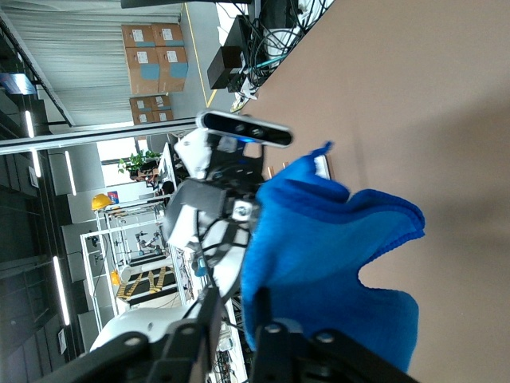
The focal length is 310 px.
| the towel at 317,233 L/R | Right |
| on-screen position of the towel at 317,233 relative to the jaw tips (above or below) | Above |
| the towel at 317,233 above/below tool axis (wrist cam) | Up by 1.6 inches |
